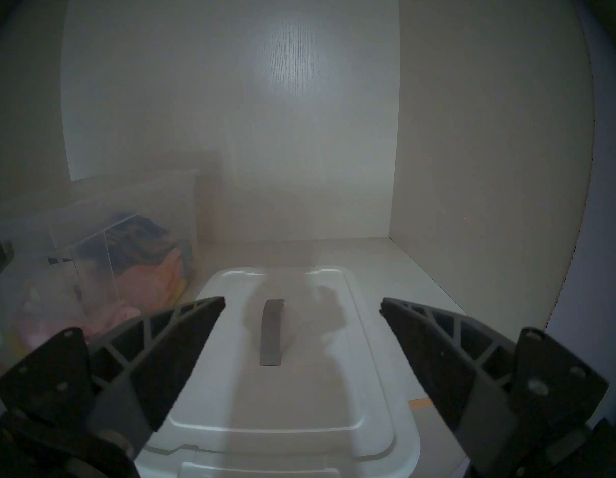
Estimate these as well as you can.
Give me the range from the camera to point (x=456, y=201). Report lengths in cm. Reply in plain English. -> Depth: 41.8 centimeters.
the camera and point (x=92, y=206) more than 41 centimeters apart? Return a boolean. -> False
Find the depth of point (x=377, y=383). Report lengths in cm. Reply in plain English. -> 27.2 centimeters or so.
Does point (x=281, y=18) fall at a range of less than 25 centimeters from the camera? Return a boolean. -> False
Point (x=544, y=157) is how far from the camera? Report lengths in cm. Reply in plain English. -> Its depth is about 23.5 centimeters.
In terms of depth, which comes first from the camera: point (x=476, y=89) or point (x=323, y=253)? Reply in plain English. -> Pretty sure it's point (x=476, y=89).
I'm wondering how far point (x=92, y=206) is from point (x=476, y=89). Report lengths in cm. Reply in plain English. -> It comes to 53.8 centimeters.
